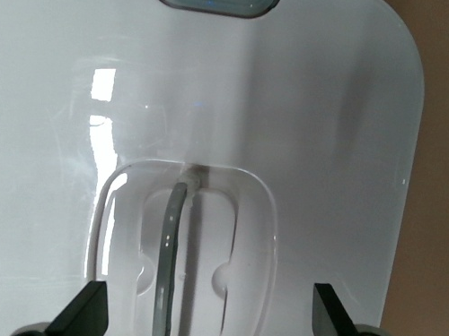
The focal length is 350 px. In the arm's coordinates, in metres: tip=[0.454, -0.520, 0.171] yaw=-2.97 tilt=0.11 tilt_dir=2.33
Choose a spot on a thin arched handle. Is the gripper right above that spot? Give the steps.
Thin arched handle: pixel (168, 273)
Spot straight below the gripper: (211, 252)
Error right in the image ≈ -0.025 m
Error up in the image ≈ -0.007 m
Image right, in the arm's axes = (cos(yaw), sin(yaw)) = (cos(-2.97), sin(-2.97)) = (-0.985, -0.171)
Image up, in the arm's axes = (-sin(yaw), cos(yaw)) = (0.171, -0.985)
Move = error right * image right + error up * image up = -0.025 * (-0.985, -0.171) + (-0.007) * (0.171, -0.985) = (0.023, 0.011) m
Goal = tip + move = (0.454, -0.520) + (0.023, 0.011) = (0.477, -0.509) m
Length of the move = sqrt(0.023^2 + 0.011^2) = 0.025 m
Lined up (within 0.02 m)? 0.025 >= 0.02, so no
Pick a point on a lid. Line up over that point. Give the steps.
Lid: pixel (303, 102)
Spot straight below the gripper: (211, 252)
Error right in the image ≈ 0.056 m
Error up in the image ≈ 0.086 m
Image right, in the arm's axes = (cos(yaw), sin(yaw)) = (cos(-2.97), sin(-2.97)) = (-0.985, -0.171)
Image up, in the arm's axes = (-sin(yaw), cos(yaw)) = (0.171, -0.985)
Move = error right * image right + error up * image up = 0.056 * (-0.985, -0.171) + 0.086 * (0.171, -0.985) = (-0.040, -0.094) m
Goal = tip + move = (0.454, -0.520) + (-0.040, -0.094) = (0.414, -0.614) m
Length of the move = sqrt((-0.040)^2 + (-0.094)^2) = 0.102 m
Lined up to begin with (within 0.02 m)? 0.102 >= 0.02, so no
